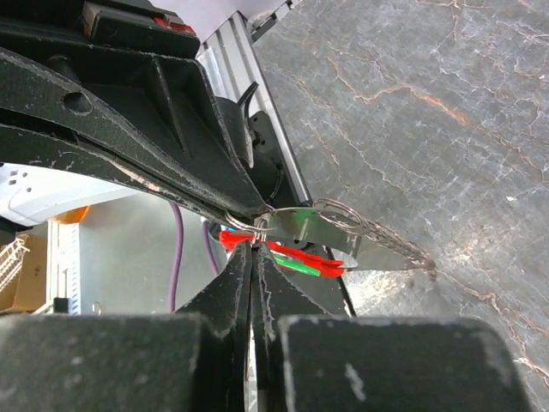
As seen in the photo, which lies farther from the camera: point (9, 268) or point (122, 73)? Point (9, 268) sits farther back.
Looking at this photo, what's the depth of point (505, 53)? Roughly 0.339 metres from the viewpoint.
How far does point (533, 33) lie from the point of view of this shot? It's about 0.330 metres away.
